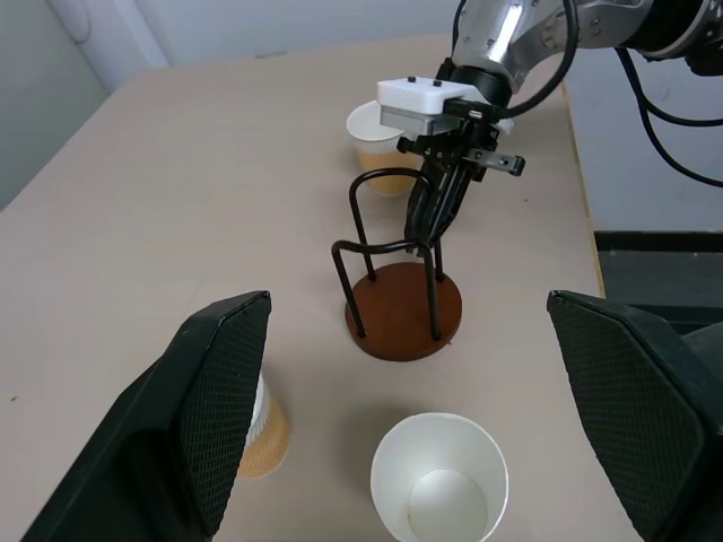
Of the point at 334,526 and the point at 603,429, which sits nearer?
the point at 603,429

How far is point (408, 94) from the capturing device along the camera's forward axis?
0.904 ft

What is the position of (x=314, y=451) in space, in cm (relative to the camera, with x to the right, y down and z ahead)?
(-3.5, 13.7, 34.0)

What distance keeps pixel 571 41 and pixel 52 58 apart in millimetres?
1002

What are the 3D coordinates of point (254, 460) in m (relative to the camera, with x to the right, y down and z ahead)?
(-0.073, 0.129, 0.304)

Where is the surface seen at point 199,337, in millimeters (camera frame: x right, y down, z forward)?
(-26, 10, 72)

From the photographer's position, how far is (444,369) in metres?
0.362

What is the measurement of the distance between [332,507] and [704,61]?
1.430 feet

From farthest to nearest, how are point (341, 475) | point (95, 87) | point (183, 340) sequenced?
point (95, 87) → point (341, 475) → point (183, 340)

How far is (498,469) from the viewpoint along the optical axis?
0.802 feet

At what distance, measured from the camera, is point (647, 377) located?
6.7 centimetres

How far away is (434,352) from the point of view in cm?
37.2

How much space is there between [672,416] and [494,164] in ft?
0.899

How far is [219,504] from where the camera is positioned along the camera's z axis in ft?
0.240

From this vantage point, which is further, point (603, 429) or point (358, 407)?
point (358, 407)

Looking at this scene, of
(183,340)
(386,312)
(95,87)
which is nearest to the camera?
(183,340)

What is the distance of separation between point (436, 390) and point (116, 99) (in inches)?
32.62

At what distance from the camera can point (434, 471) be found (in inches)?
11.77

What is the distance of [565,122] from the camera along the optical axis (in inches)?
20.15

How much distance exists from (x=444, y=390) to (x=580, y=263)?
6.77 inches

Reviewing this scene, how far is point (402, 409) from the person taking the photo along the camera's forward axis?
1.145 ft

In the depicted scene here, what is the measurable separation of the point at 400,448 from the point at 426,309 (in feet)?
0.478

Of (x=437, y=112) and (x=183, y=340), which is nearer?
(x=183, y=340)
